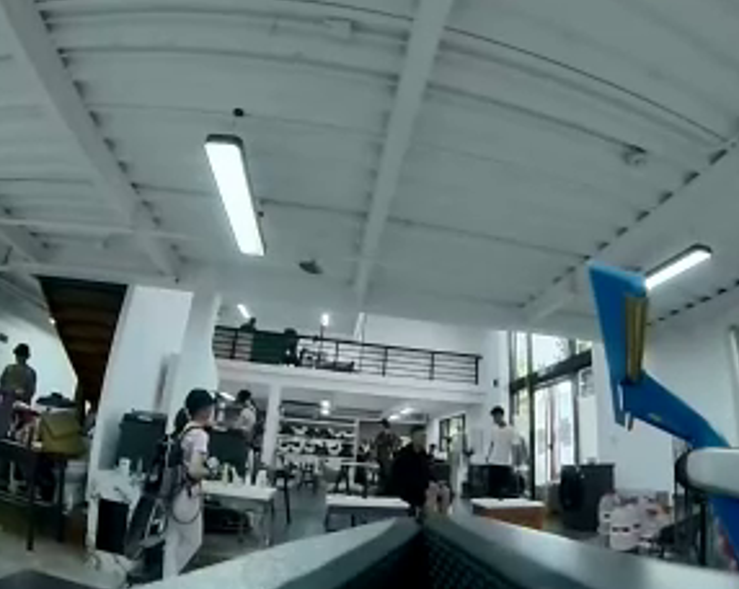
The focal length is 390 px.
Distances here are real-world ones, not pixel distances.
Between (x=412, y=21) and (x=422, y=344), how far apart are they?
453.0 cm

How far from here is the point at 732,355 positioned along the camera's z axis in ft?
10.619

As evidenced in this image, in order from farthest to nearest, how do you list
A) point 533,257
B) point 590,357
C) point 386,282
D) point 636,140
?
point 590,357 → point 386,282 → point 533,257 → point 636,140

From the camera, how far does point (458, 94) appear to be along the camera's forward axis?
185.5 centimetres

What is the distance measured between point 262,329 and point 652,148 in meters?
5.099

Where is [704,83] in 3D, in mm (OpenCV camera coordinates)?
(1609, -1096, 1425)

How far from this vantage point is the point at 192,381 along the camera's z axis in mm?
3530

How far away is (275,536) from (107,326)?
333.1cm

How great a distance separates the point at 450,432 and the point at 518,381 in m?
1.331

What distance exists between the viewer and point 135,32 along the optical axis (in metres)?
1.625

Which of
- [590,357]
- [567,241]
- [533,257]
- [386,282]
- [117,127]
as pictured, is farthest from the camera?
[590,357]

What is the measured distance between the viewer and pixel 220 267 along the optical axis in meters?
3.962

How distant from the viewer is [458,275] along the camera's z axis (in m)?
3.751

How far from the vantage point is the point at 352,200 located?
280.9cm

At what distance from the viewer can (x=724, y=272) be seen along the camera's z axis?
9.794 ft

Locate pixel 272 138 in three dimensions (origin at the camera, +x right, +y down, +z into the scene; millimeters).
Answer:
(-592, -950, 2301)

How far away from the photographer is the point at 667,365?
4.035 meters

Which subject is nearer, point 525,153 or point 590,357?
point 525,153

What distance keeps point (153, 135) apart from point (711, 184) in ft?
11.848

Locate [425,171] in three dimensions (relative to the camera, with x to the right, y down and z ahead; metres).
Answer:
(0.347, -0.792, 2.449)

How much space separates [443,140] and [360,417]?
167.38 inches

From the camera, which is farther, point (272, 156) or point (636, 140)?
point (272, 156)

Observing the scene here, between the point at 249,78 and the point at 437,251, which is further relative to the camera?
the point at 437,251
